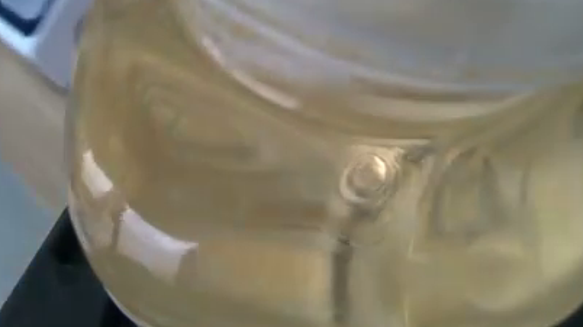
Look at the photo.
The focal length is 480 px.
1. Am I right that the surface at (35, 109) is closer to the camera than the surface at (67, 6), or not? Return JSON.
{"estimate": false}
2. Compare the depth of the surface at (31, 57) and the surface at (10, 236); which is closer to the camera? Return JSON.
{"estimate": "surface at (31, 57)"}
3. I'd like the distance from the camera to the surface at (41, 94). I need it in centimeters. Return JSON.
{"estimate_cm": 38.2}
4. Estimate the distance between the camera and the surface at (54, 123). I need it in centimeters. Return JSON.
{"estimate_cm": 36.8}
